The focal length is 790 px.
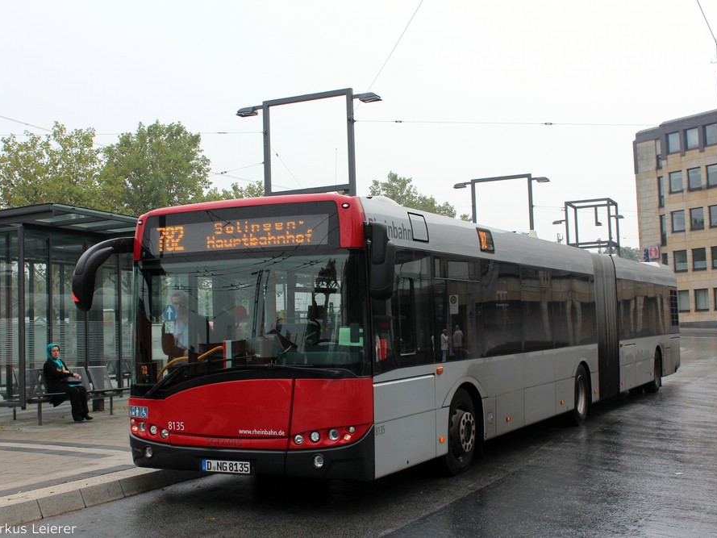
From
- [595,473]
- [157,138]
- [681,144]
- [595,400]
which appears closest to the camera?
[595,473]

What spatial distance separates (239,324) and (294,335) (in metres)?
0.53

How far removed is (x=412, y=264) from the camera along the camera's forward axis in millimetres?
8123

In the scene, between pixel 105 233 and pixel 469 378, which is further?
pixel 105 233

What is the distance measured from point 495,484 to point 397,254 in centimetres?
270

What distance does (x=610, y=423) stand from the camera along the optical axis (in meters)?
13.3

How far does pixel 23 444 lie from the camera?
11.1 metres

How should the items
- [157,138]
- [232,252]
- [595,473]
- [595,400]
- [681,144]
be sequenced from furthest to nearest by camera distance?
[681,144], [157,138], [595,400], [595,473], [232,252]

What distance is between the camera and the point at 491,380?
9.76 m

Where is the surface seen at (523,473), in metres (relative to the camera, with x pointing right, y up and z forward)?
(1.88, -2.32, 8.96)

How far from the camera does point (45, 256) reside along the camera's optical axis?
1443cm

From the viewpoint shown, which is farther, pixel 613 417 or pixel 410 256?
pixel 613 417

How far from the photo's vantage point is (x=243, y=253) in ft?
24.4

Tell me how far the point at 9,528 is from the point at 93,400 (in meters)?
8.59

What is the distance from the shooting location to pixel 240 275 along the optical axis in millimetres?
7353

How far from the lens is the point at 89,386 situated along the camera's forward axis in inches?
586

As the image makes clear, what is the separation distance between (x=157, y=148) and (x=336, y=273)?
51.0m

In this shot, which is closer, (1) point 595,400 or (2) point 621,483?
(2) point 621,483

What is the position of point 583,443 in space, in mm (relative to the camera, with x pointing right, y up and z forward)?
(3206, -2482, 11251)

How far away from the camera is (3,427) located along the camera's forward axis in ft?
44.1

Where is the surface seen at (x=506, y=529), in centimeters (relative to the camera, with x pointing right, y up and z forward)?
(121, -213, 647)

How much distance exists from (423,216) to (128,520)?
4267 millimetres

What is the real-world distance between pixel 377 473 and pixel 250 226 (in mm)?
2562
